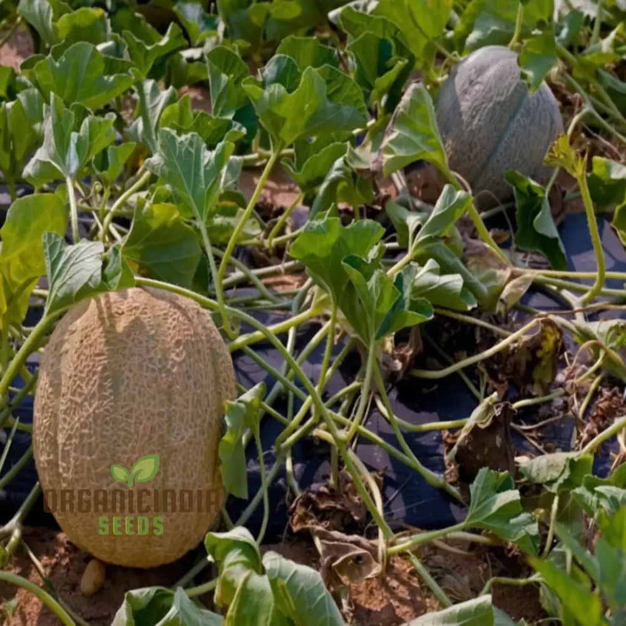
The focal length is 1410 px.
Lengthwise, the cantaloupe melon seen at <130, 419> comes in at around 205 millimeters.
distance from the large green leaf seen at <303, 107> to the cantaloupe melon seen at <130, 419> is roughly 330 millimeters
The width across the cantaloupe melon seen at <130, 419> works out to 137 millimeters.
